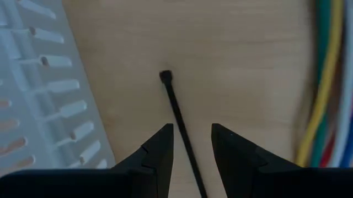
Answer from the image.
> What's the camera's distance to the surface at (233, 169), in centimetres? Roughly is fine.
around 8 centimetres
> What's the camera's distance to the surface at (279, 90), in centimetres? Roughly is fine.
around 12 centimetres
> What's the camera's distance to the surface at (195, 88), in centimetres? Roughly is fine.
around 12 centimetres
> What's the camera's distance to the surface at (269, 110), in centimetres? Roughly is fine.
around 12 centimetres
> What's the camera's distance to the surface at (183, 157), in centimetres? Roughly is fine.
around 14 centimetres
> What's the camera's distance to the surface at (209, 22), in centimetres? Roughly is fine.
around 11 centimetres
